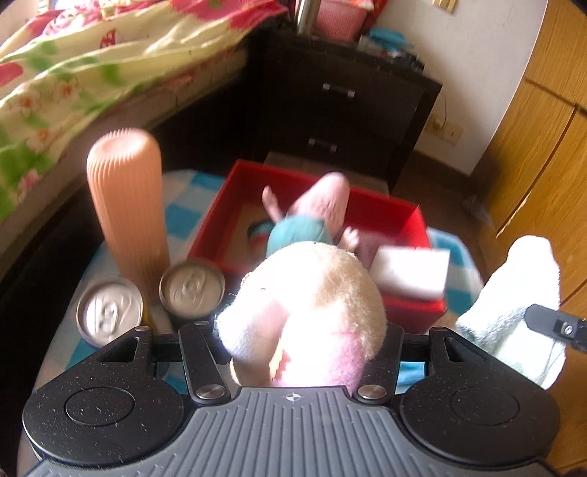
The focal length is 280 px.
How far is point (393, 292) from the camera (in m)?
0.302
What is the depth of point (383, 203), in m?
0.383
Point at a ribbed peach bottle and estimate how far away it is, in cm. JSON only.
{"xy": [127, 198], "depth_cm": 15.9}
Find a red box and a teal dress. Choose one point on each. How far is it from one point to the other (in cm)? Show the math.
Red box: pixel (242, 184), depth ≈ 38.1 cm
Teal dress: pixel (312, 217), depth ≈ 30.0 cm
Gap in the image plane ≈ 10.9 cm
Depth gap = 38.1 - 30.0 = 8.1 cm
Distance = sqrt(gap in the image plane^2 + depth gap^2) = sqrt(10.9^2 + 8.1^2) = 13.6 cm
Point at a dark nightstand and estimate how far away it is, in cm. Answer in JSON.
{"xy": [341, 99], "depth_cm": 67.2}
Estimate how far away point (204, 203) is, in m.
0.390
